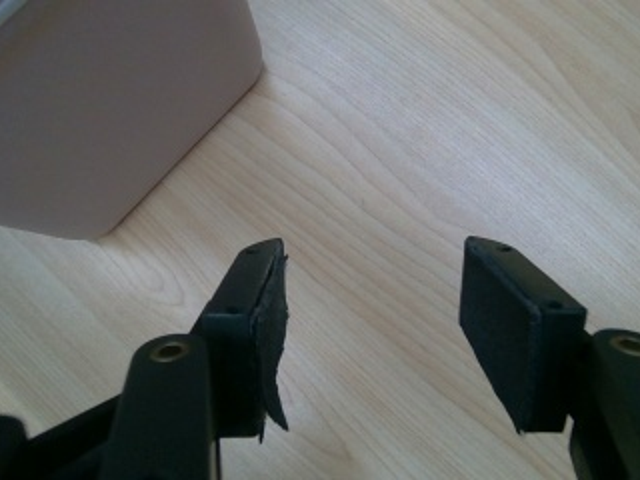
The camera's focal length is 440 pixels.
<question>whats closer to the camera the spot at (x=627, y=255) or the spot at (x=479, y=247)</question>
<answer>the spot at (x=479, y=247)</answer>
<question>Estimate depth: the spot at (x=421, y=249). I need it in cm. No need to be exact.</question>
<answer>23 cm</answer>
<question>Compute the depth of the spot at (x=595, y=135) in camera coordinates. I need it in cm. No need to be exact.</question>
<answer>23 cm</answer>
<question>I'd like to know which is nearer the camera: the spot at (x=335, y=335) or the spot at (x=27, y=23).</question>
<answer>the spot at (x=27, y=23)</answer>
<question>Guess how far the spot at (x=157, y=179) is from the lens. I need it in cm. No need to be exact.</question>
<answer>23 cm</answer>
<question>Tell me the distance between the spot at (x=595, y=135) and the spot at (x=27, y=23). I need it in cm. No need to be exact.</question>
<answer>25 cm</answer>
